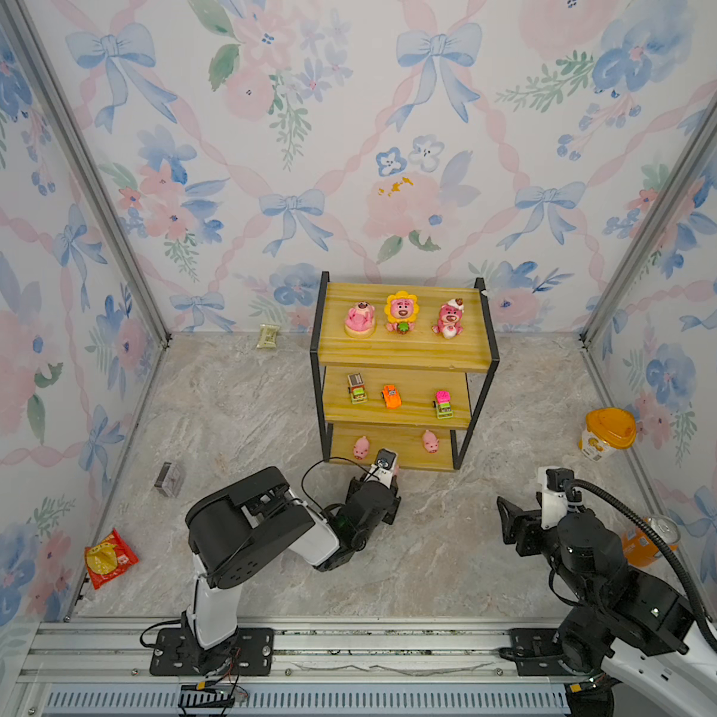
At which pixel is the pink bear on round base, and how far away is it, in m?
(361, 321), 0.728 m
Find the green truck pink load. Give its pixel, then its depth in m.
(443, 403), 0.837 m
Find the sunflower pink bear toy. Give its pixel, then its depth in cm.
(401, 308), 72.1 cm
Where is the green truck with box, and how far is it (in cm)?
(355, 382), 85.5 cm
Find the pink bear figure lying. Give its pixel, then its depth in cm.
(449, 319), 71.6 cm
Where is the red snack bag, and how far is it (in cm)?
(112, 557), 82.2 cm
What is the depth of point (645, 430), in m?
1.038
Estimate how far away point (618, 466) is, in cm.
97.8
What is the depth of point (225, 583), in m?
0.486
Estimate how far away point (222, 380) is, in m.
1.129
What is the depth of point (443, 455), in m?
0.987
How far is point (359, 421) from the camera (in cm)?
85.2
